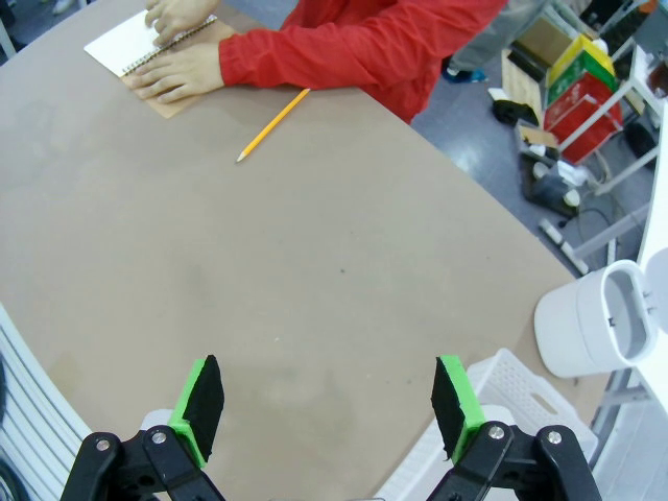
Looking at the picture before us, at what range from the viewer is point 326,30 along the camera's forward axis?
18.77 inches

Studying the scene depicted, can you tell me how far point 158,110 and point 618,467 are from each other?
201.7 centimetres

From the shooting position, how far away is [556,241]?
1678 millimetres

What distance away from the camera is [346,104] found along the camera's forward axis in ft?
1.786

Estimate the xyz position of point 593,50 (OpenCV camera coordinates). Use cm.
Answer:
(172.1, -138.6, 180.9)

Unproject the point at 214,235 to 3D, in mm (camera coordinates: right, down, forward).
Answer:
(-144, -28, 437)

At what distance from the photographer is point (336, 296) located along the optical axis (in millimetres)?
442

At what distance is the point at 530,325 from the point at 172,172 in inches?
20.94

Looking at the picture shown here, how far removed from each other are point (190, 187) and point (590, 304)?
51.2cm

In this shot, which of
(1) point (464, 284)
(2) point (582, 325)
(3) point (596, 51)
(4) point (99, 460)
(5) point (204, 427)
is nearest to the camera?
(4) point (99, 460)

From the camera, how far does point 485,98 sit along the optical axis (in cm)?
194.7

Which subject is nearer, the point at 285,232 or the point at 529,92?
the point at 285,232

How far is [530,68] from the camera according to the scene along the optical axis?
208.8cm

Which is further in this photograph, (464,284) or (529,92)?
(529,92)

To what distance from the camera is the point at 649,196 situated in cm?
206.9

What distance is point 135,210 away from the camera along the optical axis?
426mm

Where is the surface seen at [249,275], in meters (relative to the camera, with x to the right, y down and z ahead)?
(-0.098, 0.018, 0.430)

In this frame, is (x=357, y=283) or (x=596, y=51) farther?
(x=596, y=51)

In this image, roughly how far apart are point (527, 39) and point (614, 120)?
39.89 inches

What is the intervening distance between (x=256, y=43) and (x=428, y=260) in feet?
1.269

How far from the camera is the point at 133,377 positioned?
1.193 feet

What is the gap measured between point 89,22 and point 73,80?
7.15 inches

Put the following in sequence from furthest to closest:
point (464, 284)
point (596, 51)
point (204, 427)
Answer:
point (596, 51) → point (464, 284) → point (204, 427)
